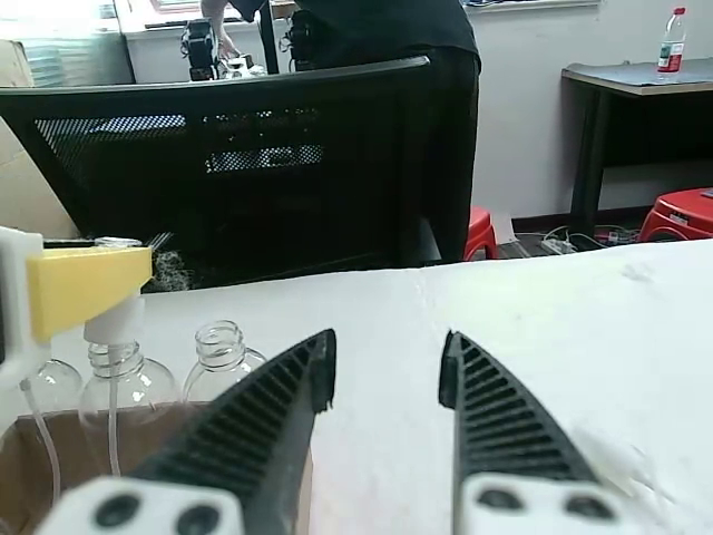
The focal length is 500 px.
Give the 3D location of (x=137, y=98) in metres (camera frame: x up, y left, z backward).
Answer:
(0.174, 0.230, -0.549)

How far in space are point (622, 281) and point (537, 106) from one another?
170.9 centimetres

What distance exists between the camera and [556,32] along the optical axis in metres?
1.892

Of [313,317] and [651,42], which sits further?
[651,42]

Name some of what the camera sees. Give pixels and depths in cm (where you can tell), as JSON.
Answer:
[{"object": "uncapped bottle", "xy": [221, 351], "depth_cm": 21.9}, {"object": "black mesh chair", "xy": [280, 156]}, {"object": "clear bottle", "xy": [120, 392]}]

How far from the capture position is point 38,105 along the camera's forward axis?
0.554m

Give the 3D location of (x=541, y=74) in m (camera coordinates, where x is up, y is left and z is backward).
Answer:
(0.710, -0.736, -1.948)

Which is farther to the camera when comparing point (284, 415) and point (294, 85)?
point (294, 85)

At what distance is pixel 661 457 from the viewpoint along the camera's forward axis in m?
0.299

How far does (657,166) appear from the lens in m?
1.998

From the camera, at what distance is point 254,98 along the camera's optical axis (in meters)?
0.558

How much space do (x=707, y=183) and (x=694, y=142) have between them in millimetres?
204

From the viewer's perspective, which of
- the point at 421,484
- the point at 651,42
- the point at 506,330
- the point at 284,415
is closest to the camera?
the point at 284,415

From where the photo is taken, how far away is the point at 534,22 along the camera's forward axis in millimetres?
1875

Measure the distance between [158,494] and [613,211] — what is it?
229.1cm

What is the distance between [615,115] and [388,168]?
164.3cm

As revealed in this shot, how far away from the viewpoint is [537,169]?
210.7 cm

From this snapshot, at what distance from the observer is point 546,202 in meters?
2.165
